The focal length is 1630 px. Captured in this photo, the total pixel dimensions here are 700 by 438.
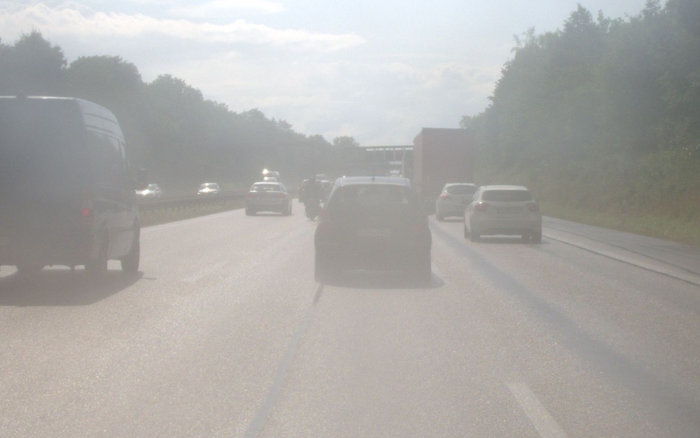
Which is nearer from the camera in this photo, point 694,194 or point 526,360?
point 526,360

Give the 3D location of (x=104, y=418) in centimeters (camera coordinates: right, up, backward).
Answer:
(-153, -123, -1024)

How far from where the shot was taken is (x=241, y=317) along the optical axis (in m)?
18.0

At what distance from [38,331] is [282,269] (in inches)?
421

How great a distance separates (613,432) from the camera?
386 inches

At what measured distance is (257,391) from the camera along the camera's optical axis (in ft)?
38.3

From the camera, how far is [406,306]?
19532 millimetres

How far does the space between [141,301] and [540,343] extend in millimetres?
6393

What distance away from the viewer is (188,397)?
11.2m

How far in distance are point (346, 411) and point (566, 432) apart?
4.89ft

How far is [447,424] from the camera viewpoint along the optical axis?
1008cm

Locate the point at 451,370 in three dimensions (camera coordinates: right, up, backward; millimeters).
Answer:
(812, -1203, -13087)

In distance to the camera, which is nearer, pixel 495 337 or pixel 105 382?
pixel 105 382

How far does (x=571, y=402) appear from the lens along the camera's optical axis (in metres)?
11.2

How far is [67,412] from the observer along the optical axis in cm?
1055

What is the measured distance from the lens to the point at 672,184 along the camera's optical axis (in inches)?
2661

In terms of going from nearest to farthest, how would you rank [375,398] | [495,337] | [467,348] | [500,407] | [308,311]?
[500,407] → [375,398] → [467,348] → [495,337] → [308,311]

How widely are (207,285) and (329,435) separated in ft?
43.4

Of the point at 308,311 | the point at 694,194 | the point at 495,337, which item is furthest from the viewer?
the point at 694,194

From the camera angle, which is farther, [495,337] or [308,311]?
[308,311]

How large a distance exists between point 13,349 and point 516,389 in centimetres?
503

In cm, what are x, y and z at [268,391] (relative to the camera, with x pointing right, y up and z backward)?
(-58, -122, -1172)

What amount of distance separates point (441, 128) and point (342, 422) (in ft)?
229
